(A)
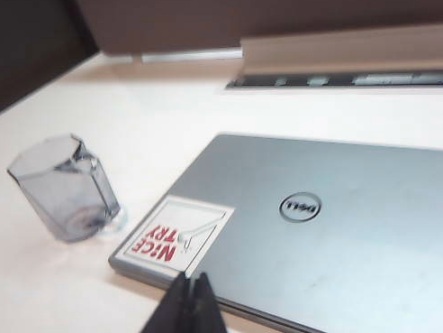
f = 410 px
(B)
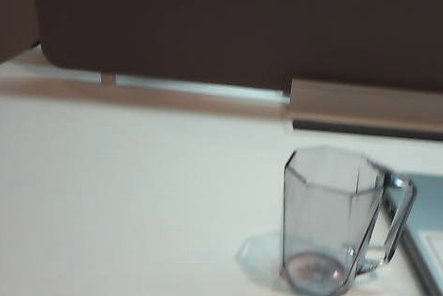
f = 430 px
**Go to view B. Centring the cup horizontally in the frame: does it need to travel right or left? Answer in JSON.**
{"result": "left"}

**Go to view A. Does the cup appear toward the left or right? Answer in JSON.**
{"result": "left"}

